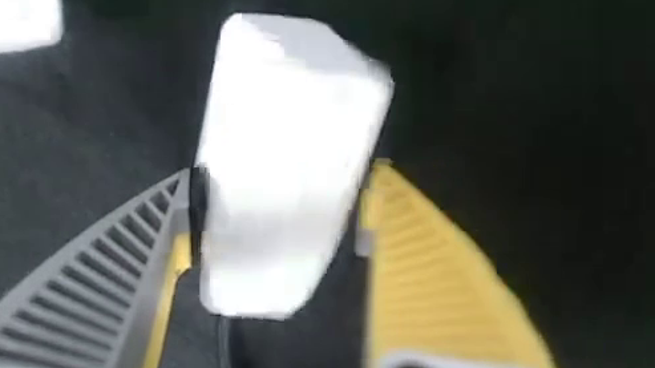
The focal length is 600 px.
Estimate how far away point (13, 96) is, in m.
0.12
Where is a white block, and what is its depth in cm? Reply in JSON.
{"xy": [299, 100], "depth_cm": 10.2}
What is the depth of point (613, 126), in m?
0.11
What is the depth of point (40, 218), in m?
0.13
